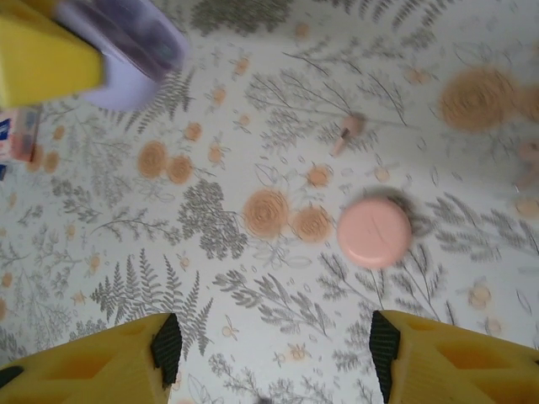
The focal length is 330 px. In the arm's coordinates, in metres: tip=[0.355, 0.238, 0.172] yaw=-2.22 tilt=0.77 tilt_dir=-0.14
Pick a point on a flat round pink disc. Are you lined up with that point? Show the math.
Flat round pink disc: pixel (373, 232)
Spot straight below the gripper: (369, 293)
Error right in the image: about 0.009 m
Error up in the image: about 0.041 m
Image right, in the arm's axes = (cos(yaw), sin(yaw)) = (cos(-2.22), sin(-2.22)) = (-0.605, -0.797)
Image up, in the arm's axes = (-sin(yaw), cos(yaw)) = (0.797, -0.605)
Move = error right * image right + error up * image up = 0.009 * (-0.605, -0.797) + 0.041 * (0.797, -0.605) = (0.027, -0.032) m
New position = tip + move = (0.355, 0.238) + (0.027, -0.032) = (0.382, 0.206) m
Length of the move = sqrt(0.027^2 + (-0.032)^2) = 0.042 m
Lined up (within 0.02 m)? 0.042 >= 0.02, so no
